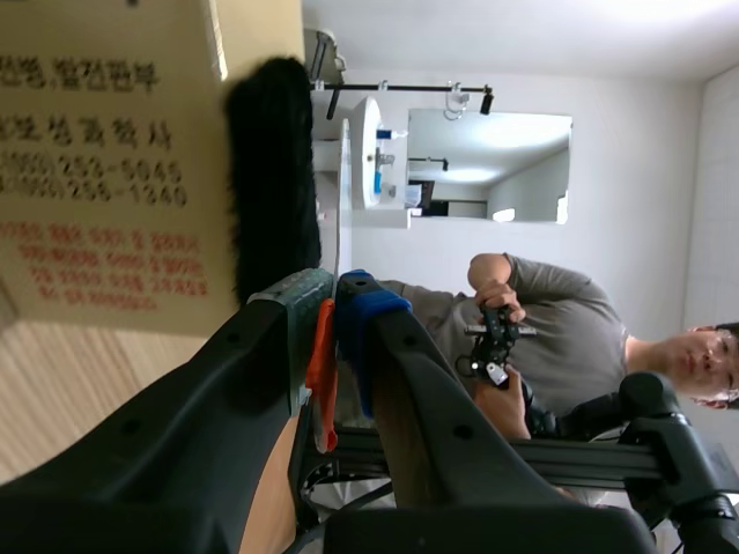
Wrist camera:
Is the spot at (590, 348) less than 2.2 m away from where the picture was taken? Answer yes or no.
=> yes
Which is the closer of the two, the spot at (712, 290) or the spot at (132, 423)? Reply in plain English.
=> It looks like the spot at (132, 423) is nearer.
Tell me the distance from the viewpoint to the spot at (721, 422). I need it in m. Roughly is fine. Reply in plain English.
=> About 2.0 m.
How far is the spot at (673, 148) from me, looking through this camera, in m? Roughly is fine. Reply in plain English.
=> That's 2.2 m.
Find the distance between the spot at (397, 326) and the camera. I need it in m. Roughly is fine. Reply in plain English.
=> Approximately 0.1 m.
